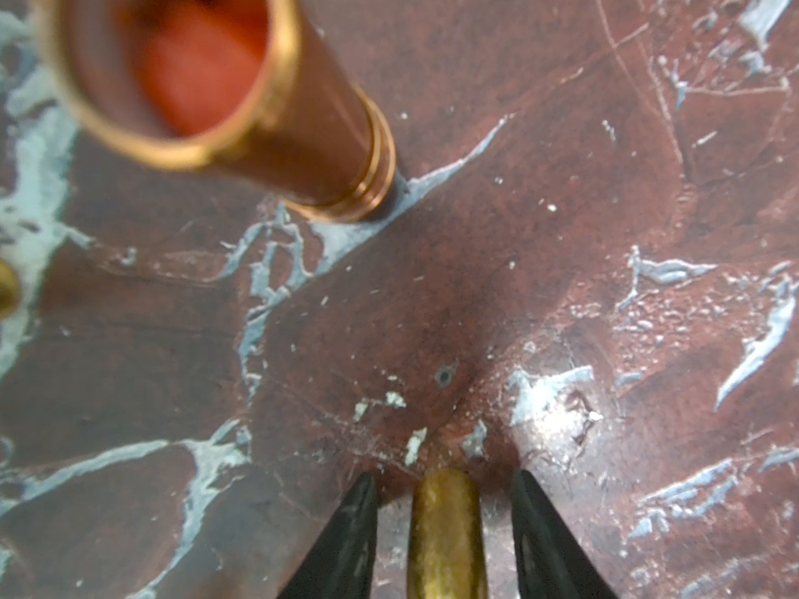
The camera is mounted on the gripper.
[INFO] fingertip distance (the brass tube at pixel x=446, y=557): 18 mm
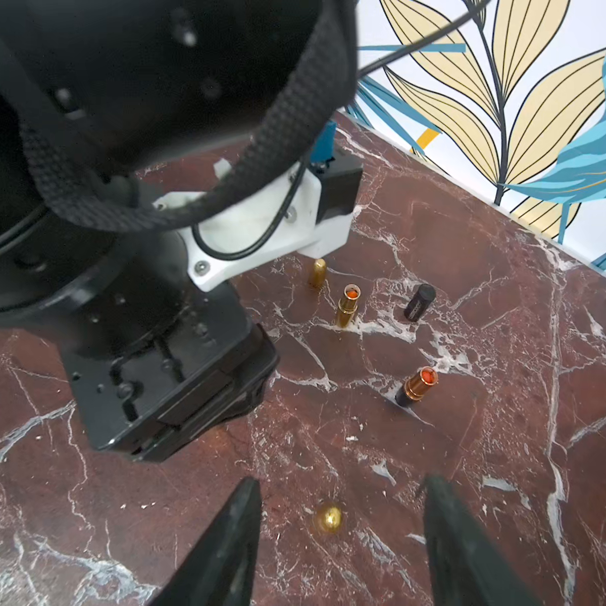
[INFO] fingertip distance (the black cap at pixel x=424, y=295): 289 mm
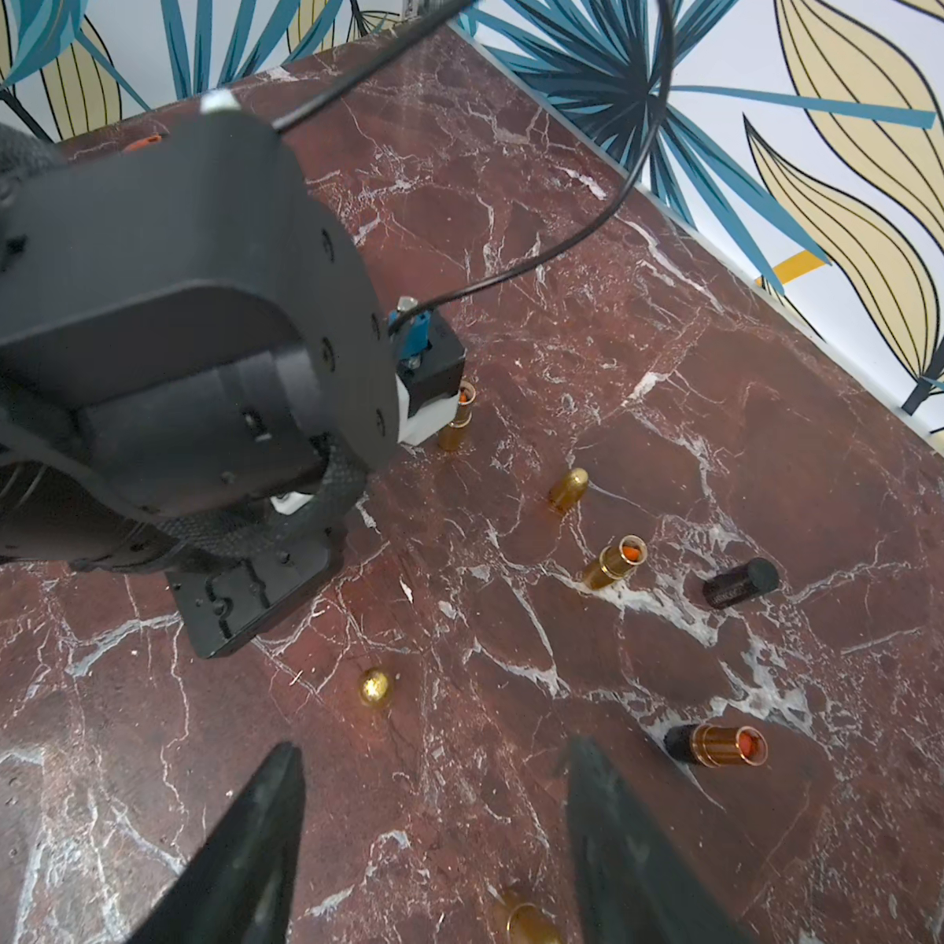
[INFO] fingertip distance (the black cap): 300 mm
